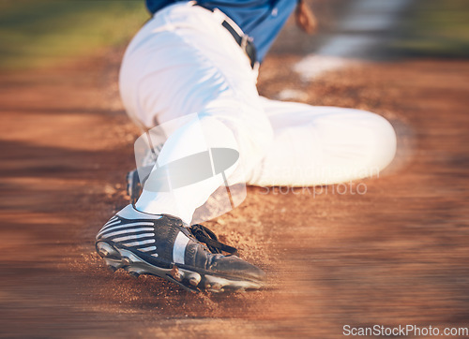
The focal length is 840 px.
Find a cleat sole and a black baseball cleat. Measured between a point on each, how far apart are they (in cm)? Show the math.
Cleat sole: at (171, 273), depth ≈ 148.4 cm
Black baseball cleat: at (173, 252), depth ≈ 146.9 cm
Gap across the image ≈ 4.0 cm
Depth gap = 148.4 - 146.9 = 1.5 cm
Distance = √(gap across the image² + depth gap²) = √(4.0² + 1.5²) = 4.3 cm
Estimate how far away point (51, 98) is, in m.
2.564
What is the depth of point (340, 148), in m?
1.874
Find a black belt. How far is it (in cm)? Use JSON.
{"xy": [240, 40], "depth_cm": 193.2}
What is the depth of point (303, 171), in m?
1.860
